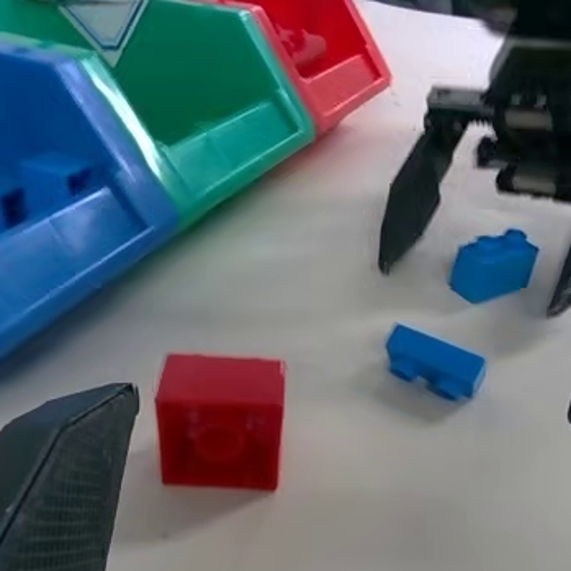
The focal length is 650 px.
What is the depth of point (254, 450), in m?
0.164
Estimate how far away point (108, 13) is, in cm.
33.0
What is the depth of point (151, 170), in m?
0.227
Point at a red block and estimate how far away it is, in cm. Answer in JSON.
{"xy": [218, 406], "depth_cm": 15.6}
